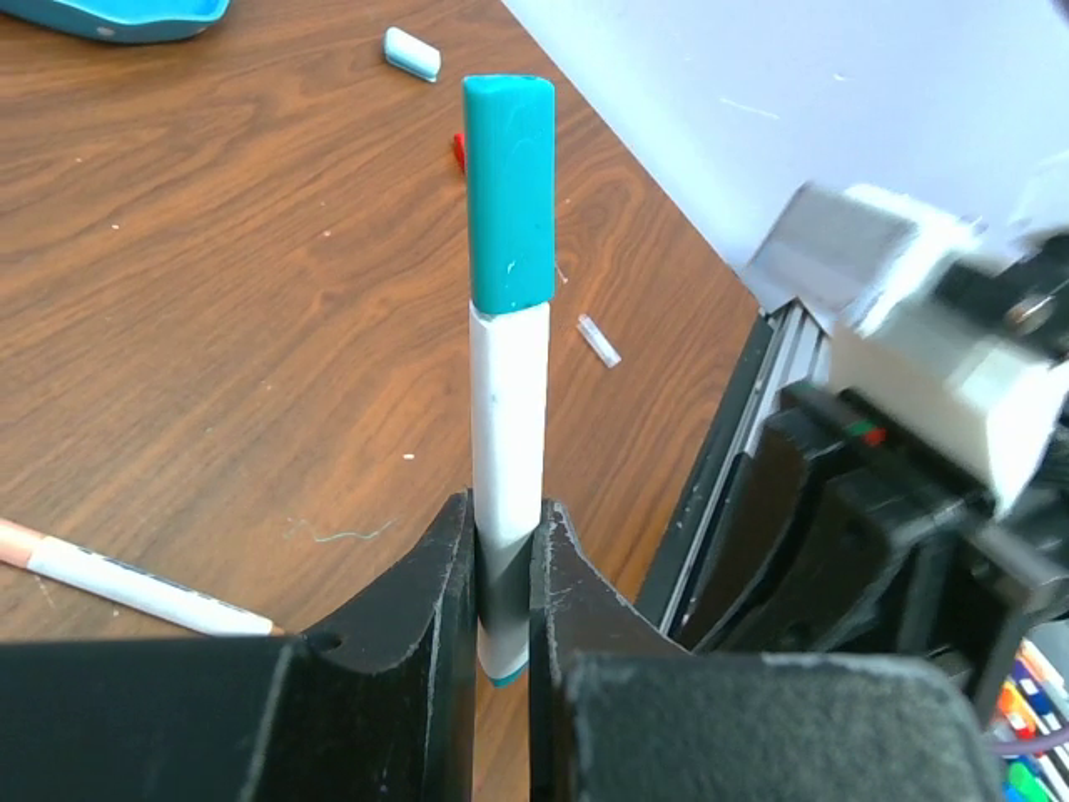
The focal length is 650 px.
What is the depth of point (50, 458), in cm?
24.6
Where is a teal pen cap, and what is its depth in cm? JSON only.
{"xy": [510, 109], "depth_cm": 7.8}
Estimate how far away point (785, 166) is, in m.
0.656
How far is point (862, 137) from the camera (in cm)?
61.1
